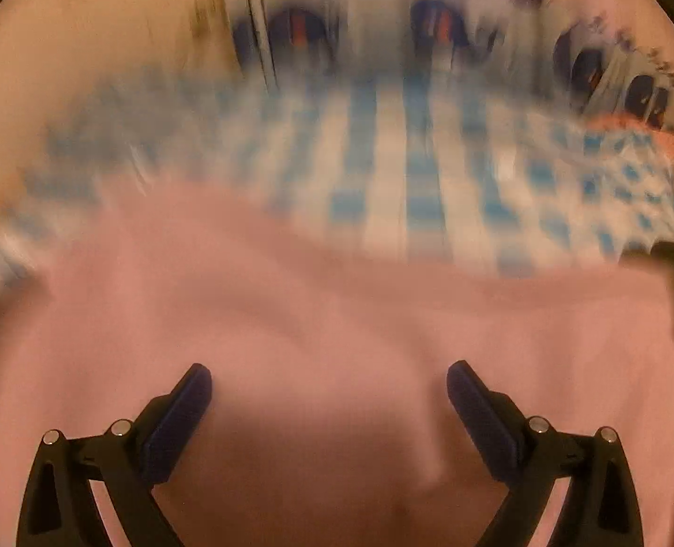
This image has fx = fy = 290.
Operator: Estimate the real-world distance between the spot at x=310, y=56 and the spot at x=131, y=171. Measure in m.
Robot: 0.576 m.
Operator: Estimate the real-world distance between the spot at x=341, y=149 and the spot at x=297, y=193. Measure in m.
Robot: 0.132 m.
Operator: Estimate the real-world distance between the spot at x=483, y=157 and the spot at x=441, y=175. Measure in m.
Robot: 0.094 m.
